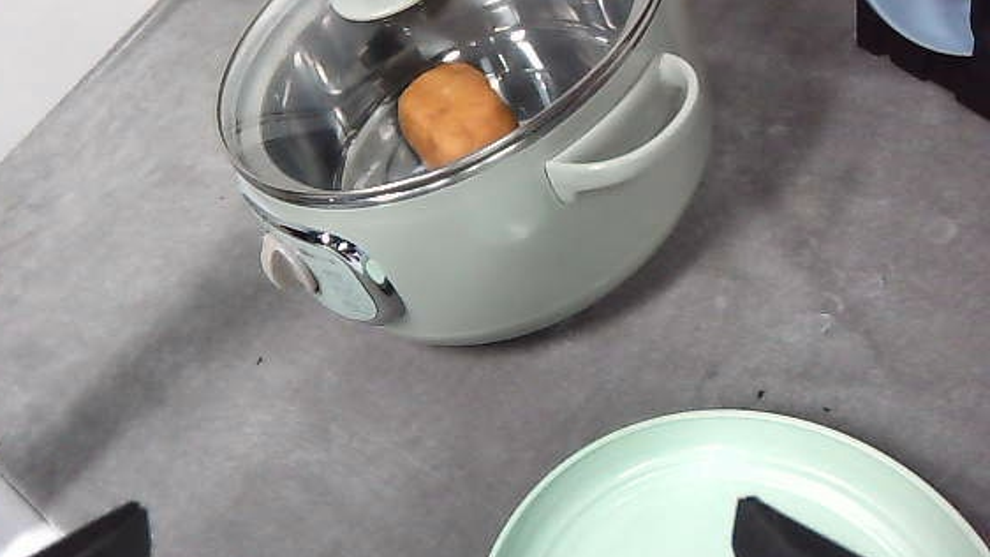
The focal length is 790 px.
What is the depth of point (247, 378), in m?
0.51
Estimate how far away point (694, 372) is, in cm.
38.7
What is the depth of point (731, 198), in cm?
43.4
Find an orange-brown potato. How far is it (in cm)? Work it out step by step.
Location: (451, 115)
Opposite edges: (404, 136), (492, 89)
Size in the image = √((492 − 404)² + (136 − 89)²) = 100 px
Physical size ≈ 5.6 cm
Distance from the camera = focal length × physical size / size in the image = 790 × 5.6 / 100 = 44.2 cm
